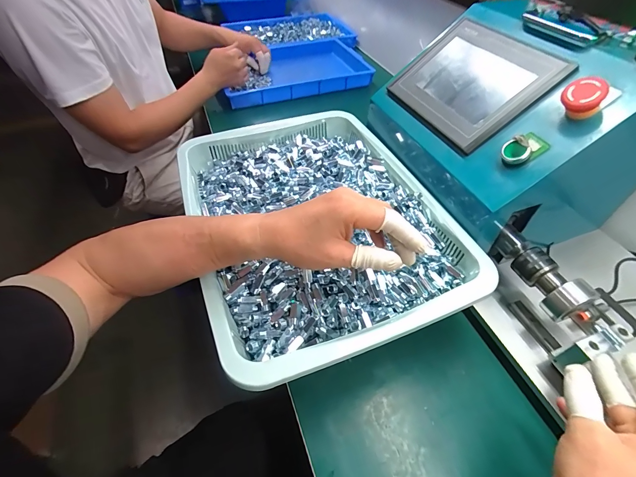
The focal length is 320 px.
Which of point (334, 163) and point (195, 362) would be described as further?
point (195, 362)

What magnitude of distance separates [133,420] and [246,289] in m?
1.14

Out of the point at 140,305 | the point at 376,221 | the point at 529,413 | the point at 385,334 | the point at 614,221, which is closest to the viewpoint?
the point at 376,221

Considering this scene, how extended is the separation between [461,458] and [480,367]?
0.339 feet

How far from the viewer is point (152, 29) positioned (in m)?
0.81

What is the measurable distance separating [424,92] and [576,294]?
1.088 feet

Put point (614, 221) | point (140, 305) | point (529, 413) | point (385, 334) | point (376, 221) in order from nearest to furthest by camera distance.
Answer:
point (376, 221)
point (385, 334)
point (529, 413)
point (614, 221)
point (140, 305)

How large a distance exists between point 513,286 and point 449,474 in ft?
0.89

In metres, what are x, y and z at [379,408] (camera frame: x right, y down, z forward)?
(0.073, 0.203, 0.384)

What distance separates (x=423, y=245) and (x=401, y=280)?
11.3cm

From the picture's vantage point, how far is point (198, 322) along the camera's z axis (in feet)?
4.20

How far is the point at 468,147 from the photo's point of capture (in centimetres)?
40.5

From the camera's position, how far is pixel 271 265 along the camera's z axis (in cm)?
38.6

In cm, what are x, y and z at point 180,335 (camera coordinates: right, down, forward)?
(-54.2, 38.2, 127.0)

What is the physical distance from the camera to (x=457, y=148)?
1.362 ft

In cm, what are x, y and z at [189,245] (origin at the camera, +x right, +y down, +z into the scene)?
(-13.0, 0.7, 32.5)

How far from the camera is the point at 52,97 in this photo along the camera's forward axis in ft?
1.97

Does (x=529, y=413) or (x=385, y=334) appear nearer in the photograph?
(x=385, y=334)

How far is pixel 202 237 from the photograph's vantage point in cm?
32.3

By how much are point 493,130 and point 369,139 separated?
0.21 metres

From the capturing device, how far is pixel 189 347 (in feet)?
4.16

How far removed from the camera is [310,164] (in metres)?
0.53

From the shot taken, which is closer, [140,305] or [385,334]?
[385,334]
